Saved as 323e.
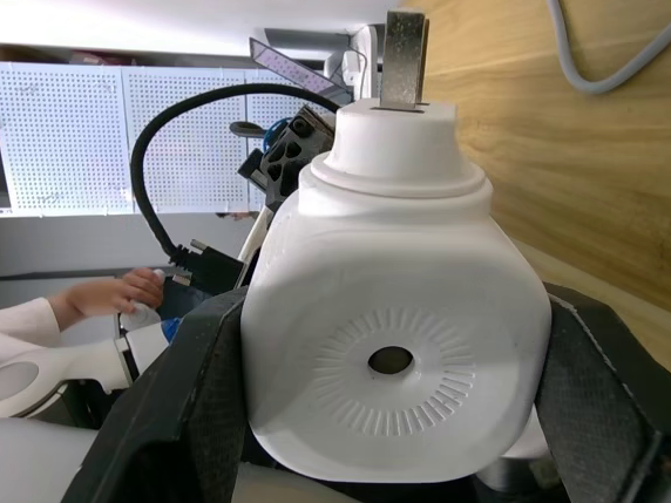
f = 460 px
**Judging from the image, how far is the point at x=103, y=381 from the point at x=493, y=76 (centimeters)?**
Roughly 39.9 cm.

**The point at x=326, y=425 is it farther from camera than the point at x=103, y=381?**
No.

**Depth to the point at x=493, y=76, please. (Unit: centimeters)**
Roughly 39.6 cm.

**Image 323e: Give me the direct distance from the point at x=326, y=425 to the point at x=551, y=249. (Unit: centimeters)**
Roughly 28.8 cm.

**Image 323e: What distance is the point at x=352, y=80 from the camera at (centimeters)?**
Roughly 93.7 cm.

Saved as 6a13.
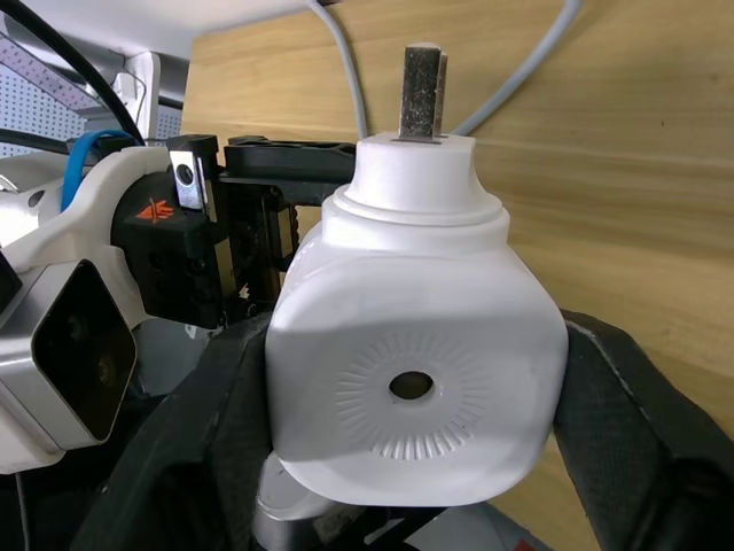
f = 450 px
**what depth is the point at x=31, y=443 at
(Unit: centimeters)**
Roughly 11.1 cm.

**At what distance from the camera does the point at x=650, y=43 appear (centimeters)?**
Roughly 20.2 cm.

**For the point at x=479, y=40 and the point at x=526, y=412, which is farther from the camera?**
The point at x=479, y=40.

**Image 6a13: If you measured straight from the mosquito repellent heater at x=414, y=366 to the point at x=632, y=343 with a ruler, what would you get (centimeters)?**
Roughly 3.8 cm.

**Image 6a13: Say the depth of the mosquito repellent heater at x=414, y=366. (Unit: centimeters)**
Roughly 8.2 cm.

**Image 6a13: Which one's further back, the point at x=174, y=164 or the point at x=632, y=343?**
The point at x=174, y=164.

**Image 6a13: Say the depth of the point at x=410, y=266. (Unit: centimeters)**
Roughly 7.5 cm.

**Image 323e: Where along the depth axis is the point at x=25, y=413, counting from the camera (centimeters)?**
Roughly 30.1 cm.

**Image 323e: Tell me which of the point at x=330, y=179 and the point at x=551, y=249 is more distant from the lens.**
The point at x=551, y=249.

